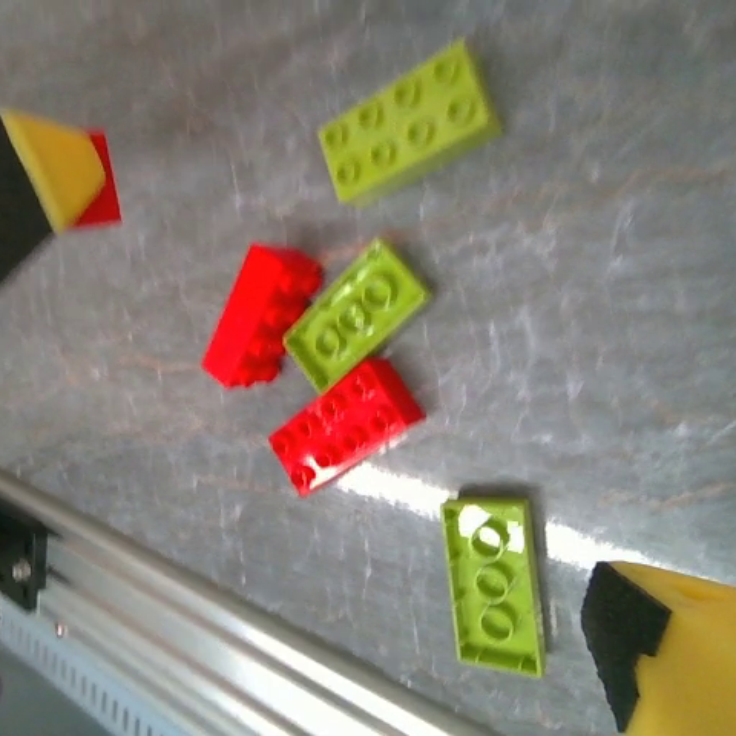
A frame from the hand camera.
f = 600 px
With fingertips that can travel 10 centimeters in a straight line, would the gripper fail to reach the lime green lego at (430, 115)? Yes.
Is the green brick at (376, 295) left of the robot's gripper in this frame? No.
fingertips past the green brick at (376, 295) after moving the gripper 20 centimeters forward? Yes.
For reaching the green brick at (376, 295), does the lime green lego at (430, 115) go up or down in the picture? Down.
